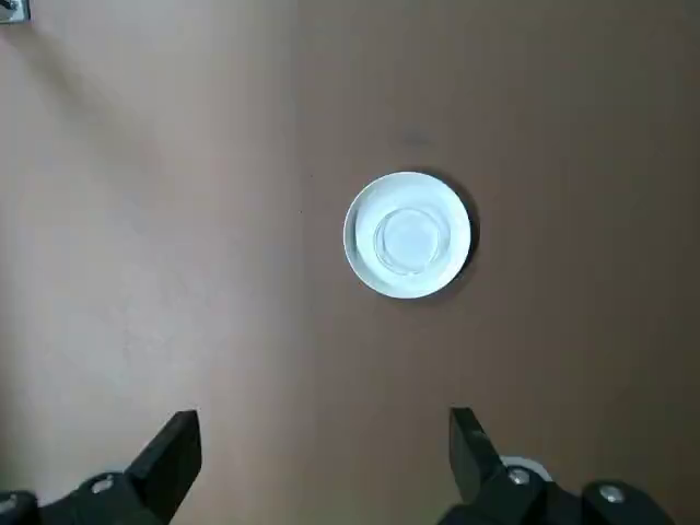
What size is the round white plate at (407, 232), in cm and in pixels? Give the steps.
Real size ≈ 18.5 cm
Edge pixels: (343, 235), (470, 235)
Apparent size = 470 - 343 = 127 px
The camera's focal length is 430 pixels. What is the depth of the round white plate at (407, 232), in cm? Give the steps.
Distance from the camera = focal length × real size / apparent size = 430 × 18.5 / 127 = 62.6 cm
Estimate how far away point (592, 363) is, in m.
0.633
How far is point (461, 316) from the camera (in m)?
0.643
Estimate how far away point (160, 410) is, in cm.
70.6
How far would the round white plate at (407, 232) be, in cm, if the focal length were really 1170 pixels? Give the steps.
Distance from the camera = focal length × real size / apparent size = 1170 × 18.5 / 127 = 170.4 cm
